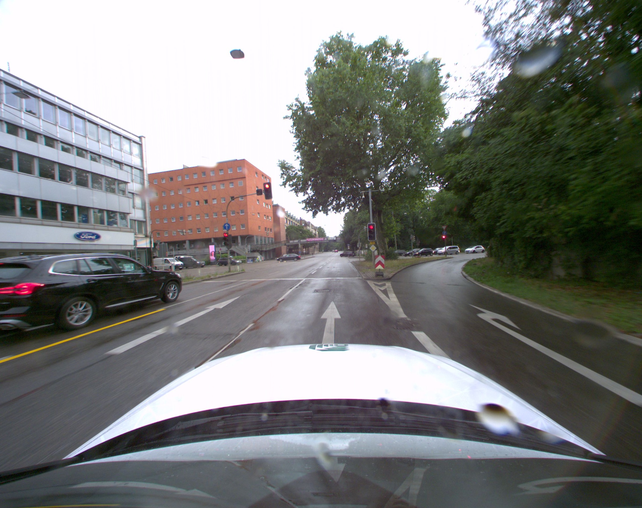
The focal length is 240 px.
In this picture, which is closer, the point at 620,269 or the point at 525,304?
the point at 525,304

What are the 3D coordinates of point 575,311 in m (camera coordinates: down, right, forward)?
(1.41, 6.11, 5.86)

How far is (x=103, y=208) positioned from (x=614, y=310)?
35483 mm

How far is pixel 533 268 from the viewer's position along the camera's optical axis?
11.1m

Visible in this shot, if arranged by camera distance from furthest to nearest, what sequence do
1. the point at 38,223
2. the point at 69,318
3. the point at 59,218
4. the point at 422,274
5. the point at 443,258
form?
the point at 443,258 > the point at 59,218 > the point at 38,223 > the point at 422,274 > the point at 69,318

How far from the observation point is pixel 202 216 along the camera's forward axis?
68576mm

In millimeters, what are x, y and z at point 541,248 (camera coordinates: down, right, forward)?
(-198, 9694, 10790)

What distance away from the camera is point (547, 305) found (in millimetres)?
6661

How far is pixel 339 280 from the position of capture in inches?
493

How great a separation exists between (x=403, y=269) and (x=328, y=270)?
225 inches

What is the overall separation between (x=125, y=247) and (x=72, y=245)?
4727 mm

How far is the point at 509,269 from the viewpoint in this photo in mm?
13108

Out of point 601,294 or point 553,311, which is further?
point 601,294

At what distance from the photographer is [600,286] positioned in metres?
7.85

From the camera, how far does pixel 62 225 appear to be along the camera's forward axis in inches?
839

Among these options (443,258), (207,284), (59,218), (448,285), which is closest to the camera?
(448,285)

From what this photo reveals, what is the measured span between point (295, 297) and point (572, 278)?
37.7ft

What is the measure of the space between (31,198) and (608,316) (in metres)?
33.5

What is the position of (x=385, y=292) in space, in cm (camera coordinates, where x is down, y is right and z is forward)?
(150, 228, 918)

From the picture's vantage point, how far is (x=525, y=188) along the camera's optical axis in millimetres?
7640

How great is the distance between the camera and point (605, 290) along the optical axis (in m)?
7.42

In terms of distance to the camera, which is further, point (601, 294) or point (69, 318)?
point (601, 294)

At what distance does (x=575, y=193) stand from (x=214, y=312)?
951cm
